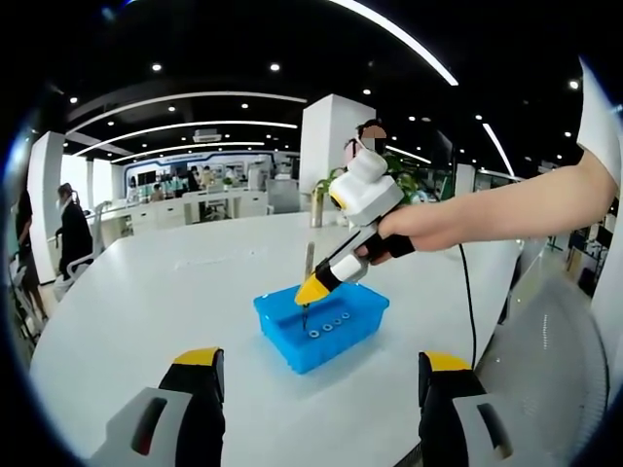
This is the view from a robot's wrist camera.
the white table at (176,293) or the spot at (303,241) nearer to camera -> The white table at (176,293).
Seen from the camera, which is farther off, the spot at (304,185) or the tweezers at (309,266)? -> The spot at (304,185).
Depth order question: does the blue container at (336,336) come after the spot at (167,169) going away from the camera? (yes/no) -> No.
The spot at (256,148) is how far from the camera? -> Roughly 4630mm.
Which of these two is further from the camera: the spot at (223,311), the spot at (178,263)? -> The spot at (178,263).
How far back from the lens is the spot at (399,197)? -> Roughly 218mm.
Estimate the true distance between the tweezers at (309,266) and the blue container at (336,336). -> Roughly 94mm.
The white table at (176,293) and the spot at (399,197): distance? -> Roughly 456mm.
